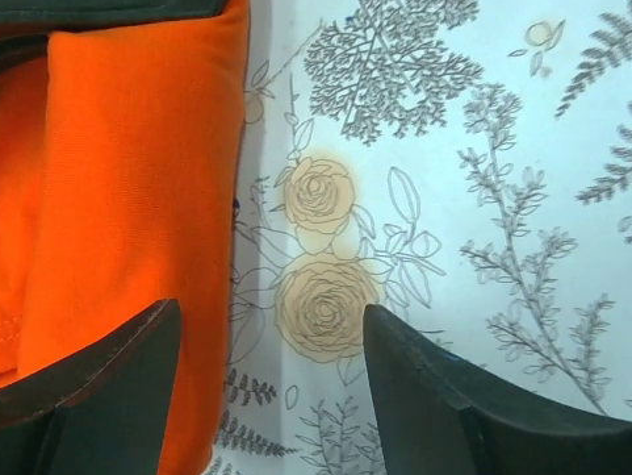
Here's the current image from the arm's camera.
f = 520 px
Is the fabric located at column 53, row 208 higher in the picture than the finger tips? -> Yes.
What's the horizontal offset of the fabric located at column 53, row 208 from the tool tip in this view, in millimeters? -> Estimate: 68 mm to the left.
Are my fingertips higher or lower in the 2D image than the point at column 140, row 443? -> The fingertips are higher in the 2D image.
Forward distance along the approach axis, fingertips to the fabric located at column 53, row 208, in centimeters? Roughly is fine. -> 3 cm more.
